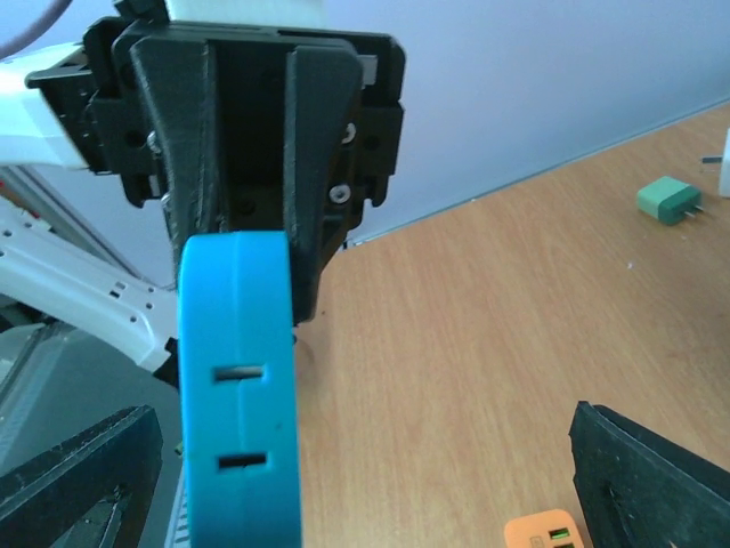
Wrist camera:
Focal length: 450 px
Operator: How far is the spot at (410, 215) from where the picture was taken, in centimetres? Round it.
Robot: ~72 cm
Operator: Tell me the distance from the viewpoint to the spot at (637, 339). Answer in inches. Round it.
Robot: ~16 in
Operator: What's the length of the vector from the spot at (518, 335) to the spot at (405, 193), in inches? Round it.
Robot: ~12 in
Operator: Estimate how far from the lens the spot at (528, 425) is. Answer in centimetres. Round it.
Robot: ~39 cm
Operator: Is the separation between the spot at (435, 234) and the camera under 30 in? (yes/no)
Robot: Yes
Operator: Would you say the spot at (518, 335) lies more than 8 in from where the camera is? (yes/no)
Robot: Yes
